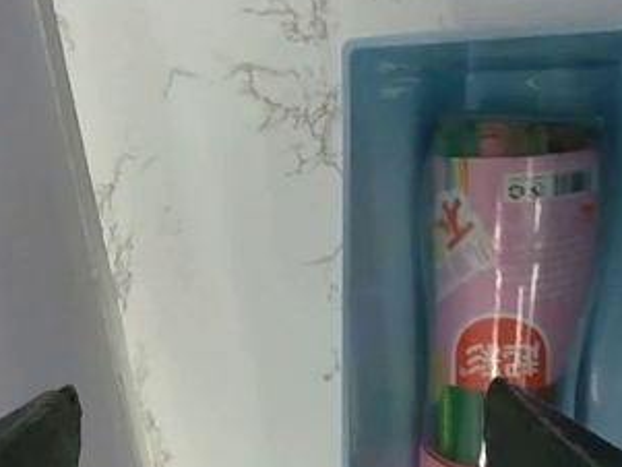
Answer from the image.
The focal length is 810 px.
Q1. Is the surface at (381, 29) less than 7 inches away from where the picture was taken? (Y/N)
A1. N

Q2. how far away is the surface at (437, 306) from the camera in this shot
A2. 8.6 inches

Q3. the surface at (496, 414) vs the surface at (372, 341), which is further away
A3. the surface at (372, 341)

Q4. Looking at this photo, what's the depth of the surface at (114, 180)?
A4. 12.7 inches

